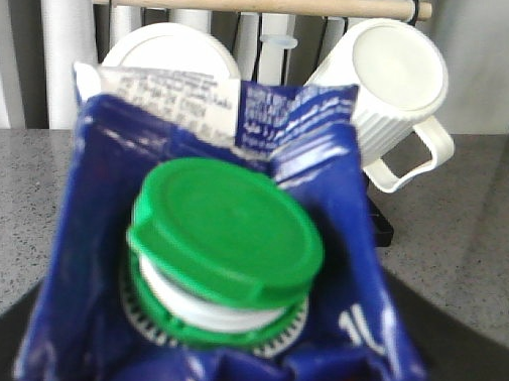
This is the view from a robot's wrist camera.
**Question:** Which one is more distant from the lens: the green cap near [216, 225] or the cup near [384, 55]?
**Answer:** cup

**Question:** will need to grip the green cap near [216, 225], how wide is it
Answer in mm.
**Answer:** 31

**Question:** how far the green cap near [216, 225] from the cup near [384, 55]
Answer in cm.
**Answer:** 26.7

